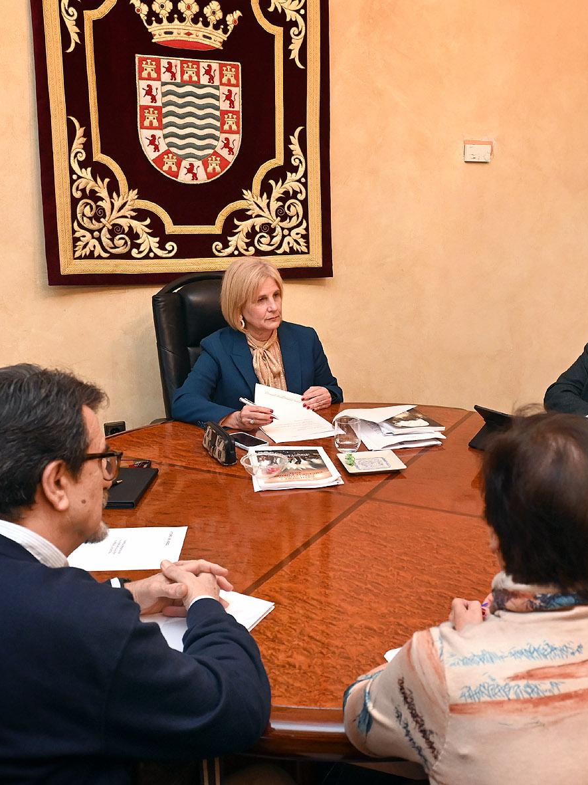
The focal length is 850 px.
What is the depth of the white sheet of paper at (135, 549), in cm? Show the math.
Endpoints: (72, 552), (181, 549)
True size: about 22.4 cm
Size in the image = sqrt((181 - 72)^2 + (552 - 549)^2) = 109 px
Distance from the camera = focal length * true size / size in the image = 850 * 22.4 / 109 = 174.7 cm
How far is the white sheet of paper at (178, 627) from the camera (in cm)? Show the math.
Endpoints: (162, 635), (272, 602)
True size: about 19.8 cm
Size in the image = sqrt((272 - 162)^2 + (635 - 602)^2) = 115 px
Distance from the camera = focal length * true size / size in the image = 850 * 19.8 / 115 = 146.3 cm
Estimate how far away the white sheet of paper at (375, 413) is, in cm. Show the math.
Endpoints: (337, 414), (411, 408)
True size: about 23.0 cm
Size in the image = sqrt((411 - 337)^2 + (414 - 408)^2) = 74 px
Distance from the camera = focal length * true size / size in the image = 850 * 23.0 / 74 = 264.2 cm
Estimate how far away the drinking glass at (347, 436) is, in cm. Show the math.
Endpoints: (347, 415), (347, 452)
True size: about 10.9 cm
Size in the image = 452 - 415 = 37 px
Distance from the camera = focal length * true size / size in the image = 850 * 10.9 / 37 = 250.4 cm
